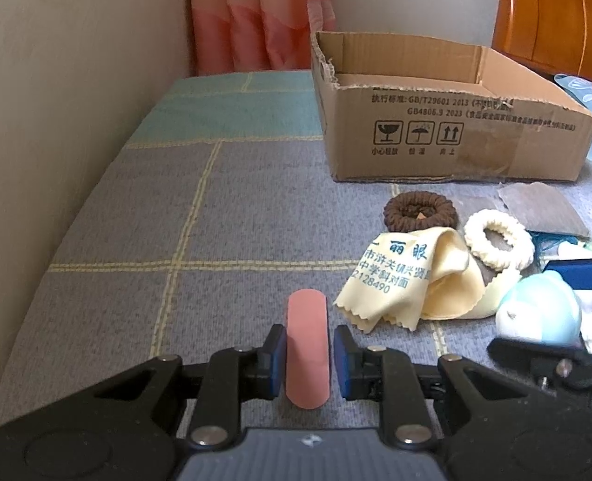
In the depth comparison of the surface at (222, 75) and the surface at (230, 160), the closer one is the surface at (230, 160).
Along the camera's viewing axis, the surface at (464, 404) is 65 mm out.
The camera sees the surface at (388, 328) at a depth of 172 mm.
